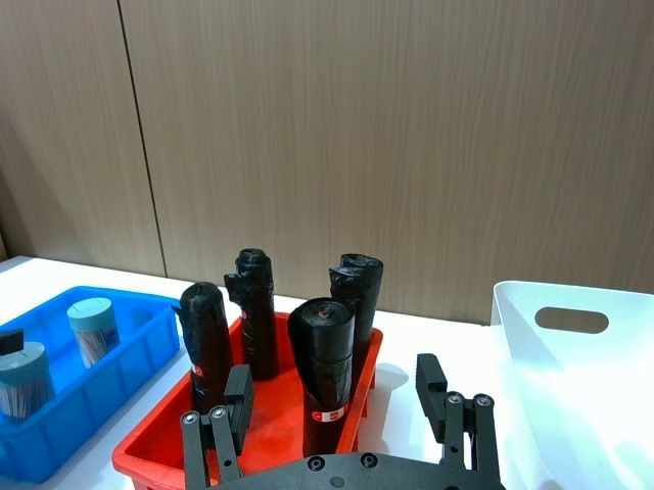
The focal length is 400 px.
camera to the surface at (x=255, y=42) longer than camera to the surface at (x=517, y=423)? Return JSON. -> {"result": true}
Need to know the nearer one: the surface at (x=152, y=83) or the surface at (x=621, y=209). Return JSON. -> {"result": "surface at (x=621, y=209)"}
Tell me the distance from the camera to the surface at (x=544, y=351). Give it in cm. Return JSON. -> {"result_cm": 49.4}
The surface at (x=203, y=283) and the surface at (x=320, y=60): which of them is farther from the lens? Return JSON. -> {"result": "surface at (x=320, y=60)"}
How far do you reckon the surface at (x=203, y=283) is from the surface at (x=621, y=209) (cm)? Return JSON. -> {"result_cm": 50.0}
